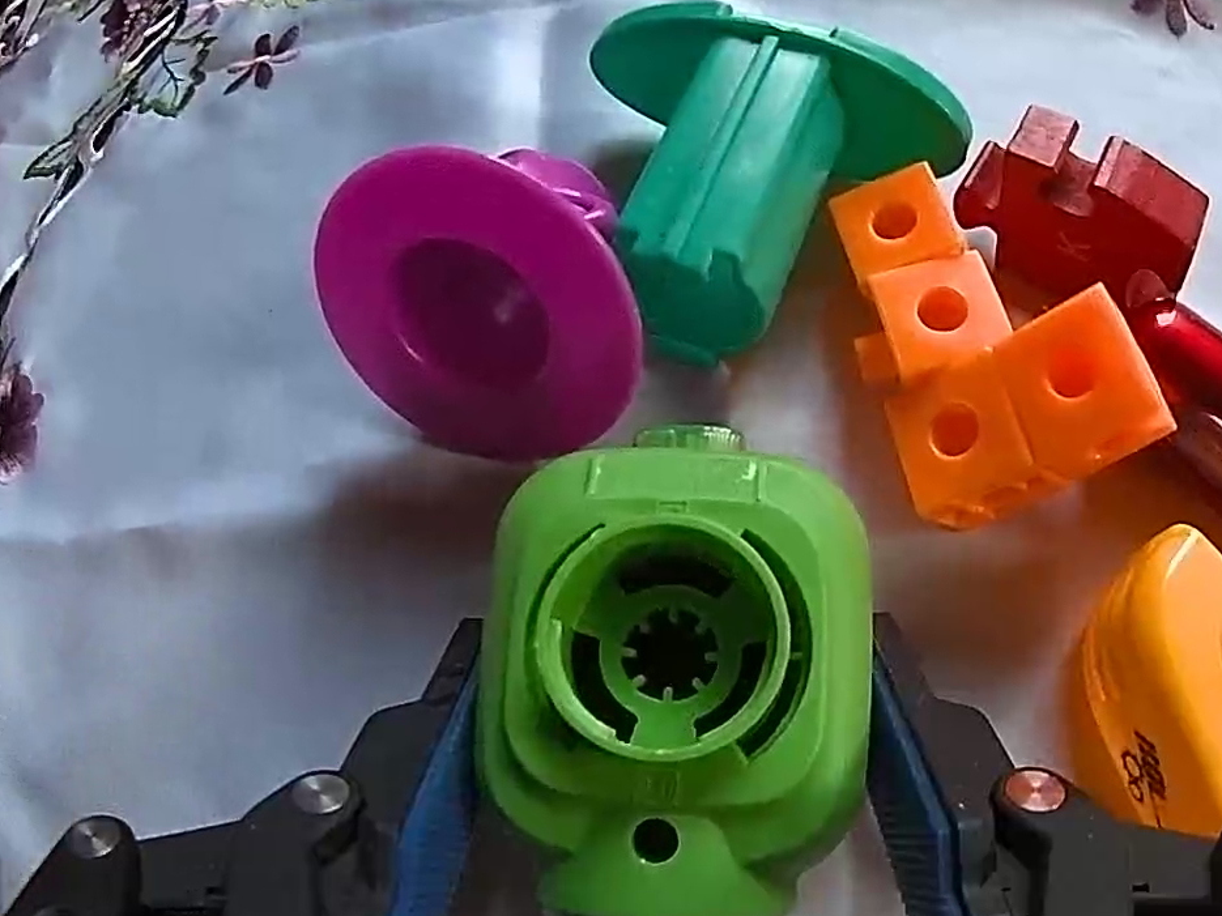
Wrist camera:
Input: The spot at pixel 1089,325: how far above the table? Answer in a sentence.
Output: It's 33 mm up.
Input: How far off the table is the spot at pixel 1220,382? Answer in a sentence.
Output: Its height is 20 mm.
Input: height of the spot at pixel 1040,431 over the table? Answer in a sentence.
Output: It's 25 mm up.
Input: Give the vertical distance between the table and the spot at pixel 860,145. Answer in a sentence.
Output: Its height is 16 mm.
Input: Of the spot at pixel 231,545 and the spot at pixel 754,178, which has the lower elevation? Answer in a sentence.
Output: The spot at pixel 231,545 is lower.
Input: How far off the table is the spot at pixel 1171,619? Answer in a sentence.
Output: Its height is 25 mm.
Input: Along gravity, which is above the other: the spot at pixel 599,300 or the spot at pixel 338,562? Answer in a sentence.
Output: It's the spot at pixel 599,300.
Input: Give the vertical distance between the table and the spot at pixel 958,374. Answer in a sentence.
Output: Its height is 20 mm.
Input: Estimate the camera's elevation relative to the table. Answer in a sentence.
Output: It's 123 mm up.
